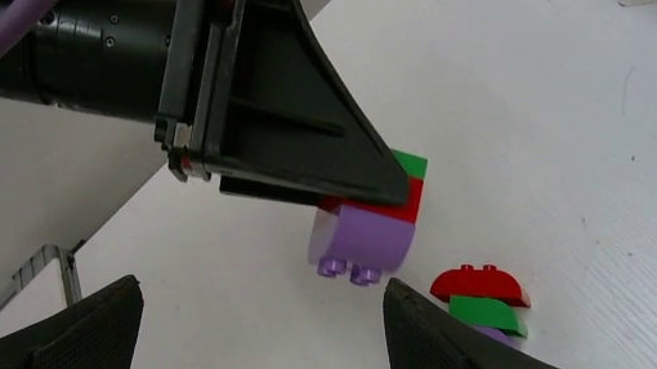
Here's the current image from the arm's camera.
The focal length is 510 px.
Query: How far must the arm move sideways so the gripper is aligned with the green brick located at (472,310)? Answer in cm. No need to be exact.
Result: right by 14 centimetres
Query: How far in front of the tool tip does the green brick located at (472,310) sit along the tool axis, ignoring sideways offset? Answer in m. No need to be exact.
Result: 0.10 metres
